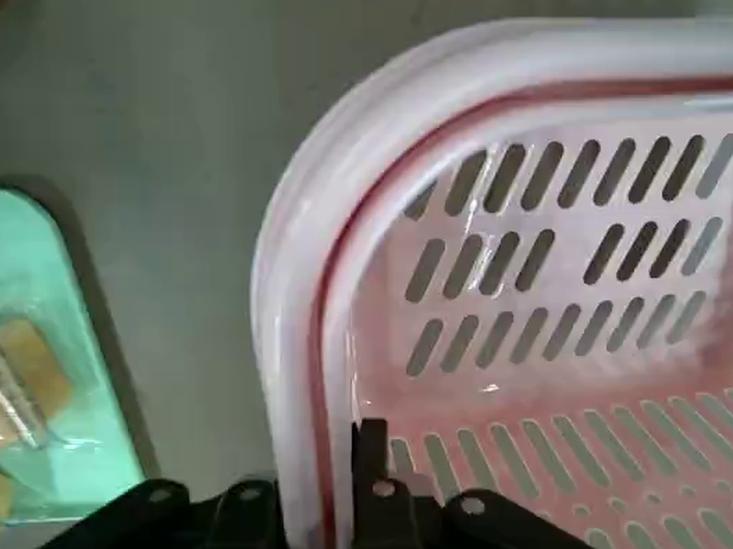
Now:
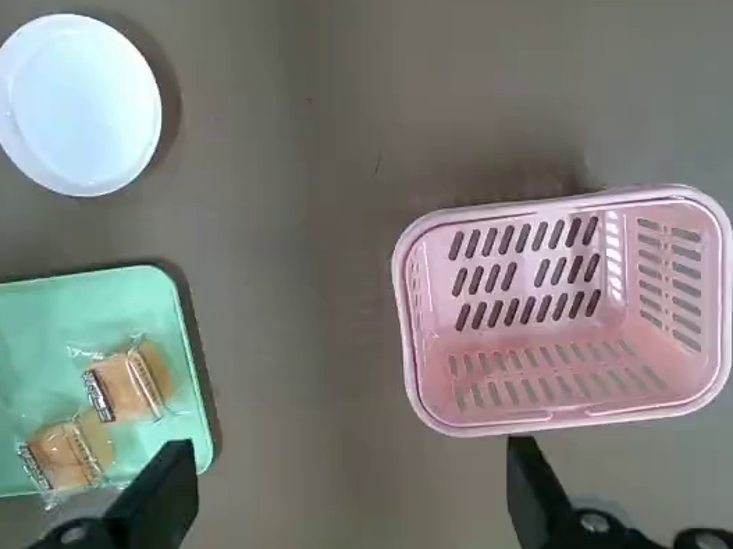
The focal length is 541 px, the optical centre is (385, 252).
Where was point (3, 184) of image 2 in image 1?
out of view
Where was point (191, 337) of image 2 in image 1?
[92, 310]
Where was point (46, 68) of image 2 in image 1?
out of view
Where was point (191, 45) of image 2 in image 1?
out of view
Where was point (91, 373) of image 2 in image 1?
out of view
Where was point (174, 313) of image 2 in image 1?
[61, 271]
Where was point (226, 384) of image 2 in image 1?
[155, 387]
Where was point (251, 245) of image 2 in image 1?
[182, 157]
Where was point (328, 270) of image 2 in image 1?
hidden
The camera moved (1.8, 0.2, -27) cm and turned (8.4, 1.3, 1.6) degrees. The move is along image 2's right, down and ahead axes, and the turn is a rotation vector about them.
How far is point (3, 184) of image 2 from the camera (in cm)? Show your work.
Match in image 1: out of view, so can't triangulate
Depth by eye ≈ 59.6 cm
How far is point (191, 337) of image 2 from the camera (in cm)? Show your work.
Match in image 1: (92, 310)
Lens distortion: small
With the camera's turn undone = (92, 310) rotated by (-8.4, -1.3, -1.6) degrees = (70, 402)
Shift in x = 70 - 191 = -121 px
Pixels from centre = 70 - 385 = -315 px
Depth = (focal length * move right - pixels from centre * move ahead) / shift = (541 * 1.8 - (-315) * (-27)) / (-121) = (973.8 - 8505) / (-121) = -7531.2 / (-121) = 62.2 cm
